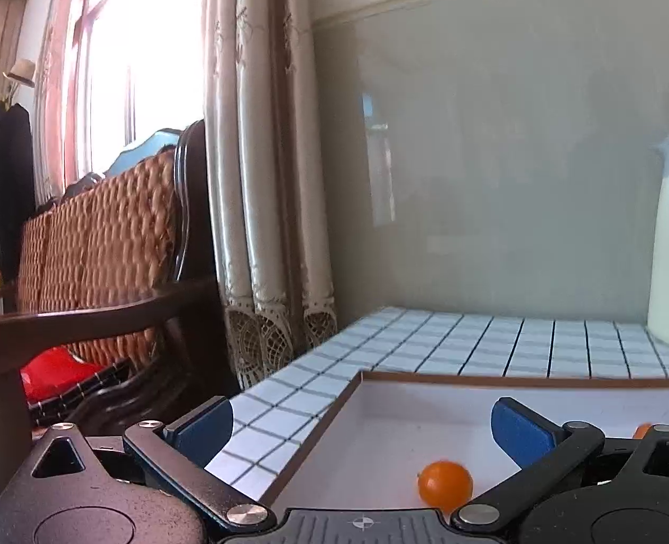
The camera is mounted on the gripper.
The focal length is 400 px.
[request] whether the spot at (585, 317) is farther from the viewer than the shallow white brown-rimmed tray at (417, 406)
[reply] Yes.
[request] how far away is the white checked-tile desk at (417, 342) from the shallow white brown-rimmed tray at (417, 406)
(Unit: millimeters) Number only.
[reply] 201
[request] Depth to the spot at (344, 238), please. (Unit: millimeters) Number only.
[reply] 719
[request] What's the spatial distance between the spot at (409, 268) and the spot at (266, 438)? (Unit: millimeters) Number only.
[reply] 425
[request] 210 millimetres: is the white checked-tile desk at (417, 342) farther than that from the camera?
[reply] Yes.
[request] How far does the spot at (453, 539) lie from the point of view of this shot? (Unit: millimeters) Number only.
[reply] 51
